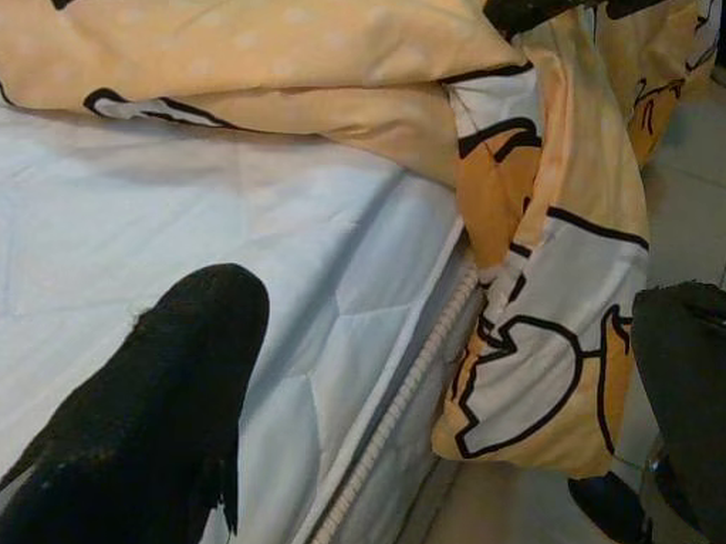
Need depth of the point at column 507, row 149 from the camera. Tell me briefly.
The point at column 507, row 149 has a depth from the camera of 33.5 centimeters.
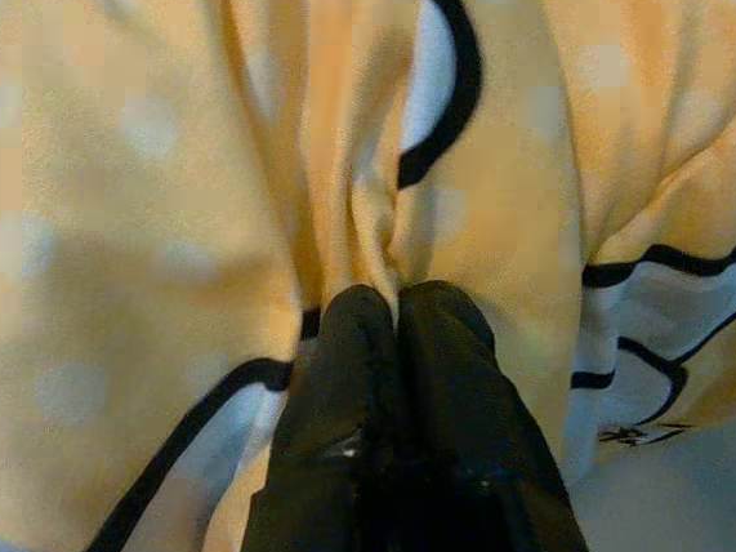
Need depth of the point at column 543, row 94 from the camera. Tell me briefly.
The point at column 543, row 94 has a depth from the camera of 9.5 centimeters.
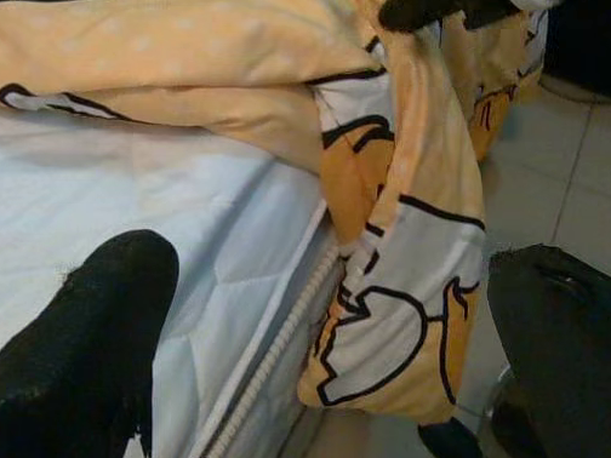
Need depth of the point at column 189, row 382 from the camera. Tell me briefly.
The point at column 189, row 382 has a depth from the camera of 29.9 centimeters.
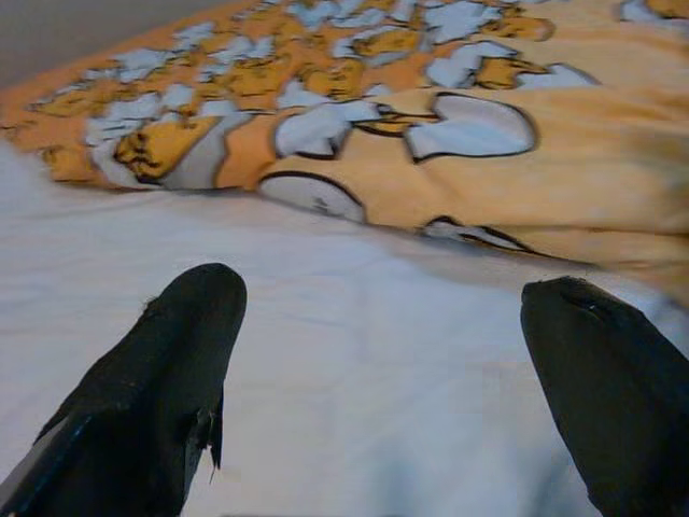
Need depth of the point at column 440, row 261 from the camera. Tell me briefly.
The point at column 440, row 261 has a depth from the camera of 37.5 centimeters.
